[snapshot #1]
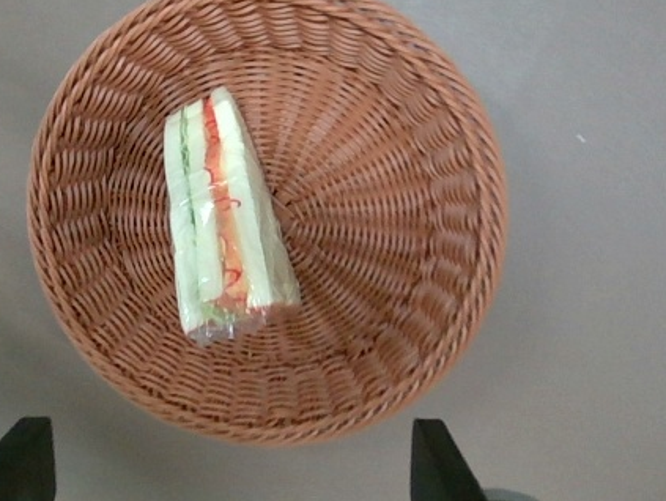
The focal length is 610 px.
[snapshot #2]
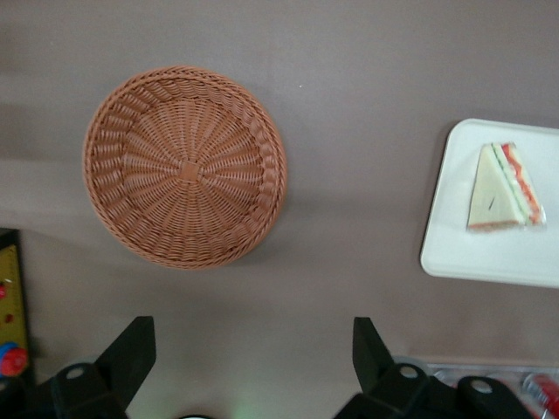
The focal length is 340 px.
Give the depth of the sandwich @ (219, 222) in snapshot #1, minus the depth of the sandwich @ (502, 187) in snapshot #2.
-7.3 inches.
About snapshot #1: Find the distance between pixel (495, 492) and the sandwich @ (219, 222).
Around 11.7 inches.
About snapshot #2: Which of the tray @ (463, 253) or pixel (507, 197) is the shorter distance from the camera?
Pixel (507, 197).
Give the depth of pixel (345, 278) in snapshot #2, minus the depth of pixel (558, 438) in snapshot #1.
5.1 inches.
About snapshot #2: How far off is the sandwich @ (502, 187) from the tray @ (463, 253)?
Around 5.4 inches.
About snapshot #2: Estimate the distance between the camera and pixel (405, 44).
Around 19.9 inches.
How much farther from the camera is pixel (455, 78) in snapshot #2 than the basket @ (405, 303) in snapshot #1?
3.7 inches.
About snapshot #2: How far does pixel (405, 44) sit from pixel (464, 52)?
Around 3.6 inches.
